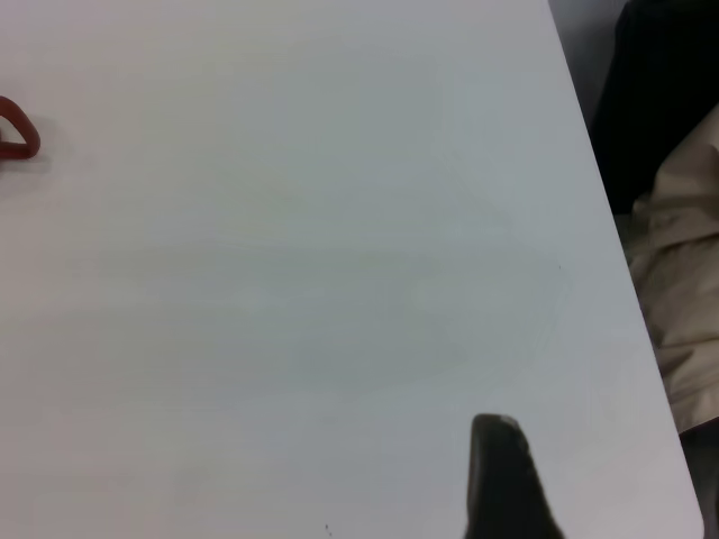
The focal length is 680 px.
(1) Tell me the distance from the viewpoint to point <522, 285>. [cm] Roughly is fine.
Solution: ~51 cm
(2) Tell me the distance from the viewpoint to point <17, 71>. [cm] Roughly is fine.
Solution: ~58 cm
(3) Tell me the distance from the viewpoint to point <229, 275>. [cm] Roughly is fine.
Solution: ~50 cm
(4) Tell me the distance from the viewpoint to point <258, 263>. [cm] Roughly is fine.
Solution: ~50 cm
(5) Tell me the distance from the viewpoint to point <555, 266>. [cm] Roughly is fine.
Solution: ~52 cm
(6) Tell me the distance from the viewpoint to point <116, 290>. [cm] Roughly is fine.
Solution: ~48 cm
